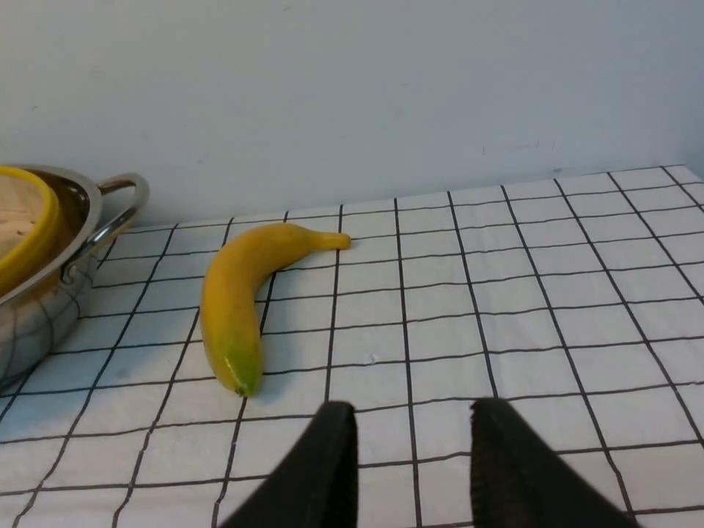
the surface at (538, 264) camera depth: 47 cm.
the surface at (336, 353)–the surface at (336, 152) distance: 22 cm.
Euclidean the surface at (112, 443)–the surface at (317, 81): 31 cm.
nearer to lens (the surface at (317, 81) / the surface at (112, 443)): The surface at (112, 443).
the surface at (336, 353) depth from viewpoint: 41 cm.
